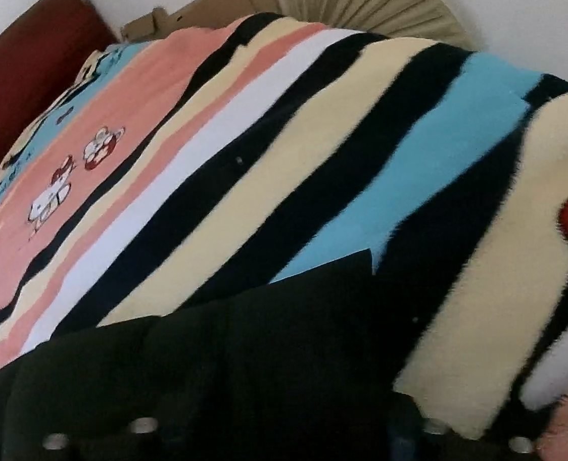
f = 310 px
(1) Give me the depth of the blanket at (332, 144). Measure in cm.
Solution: 17.6
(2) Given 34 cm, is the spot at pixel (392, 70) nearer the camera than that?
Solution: Yes
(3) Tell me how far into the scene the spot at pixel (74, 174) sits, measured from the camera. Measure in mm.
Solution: 413
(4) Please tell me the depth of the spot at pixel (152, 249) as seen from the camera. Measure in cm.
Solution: 20.6
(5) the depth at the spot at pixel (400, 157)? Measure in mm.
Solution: 146
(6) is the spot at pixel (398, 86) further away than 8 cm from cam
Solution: Yes
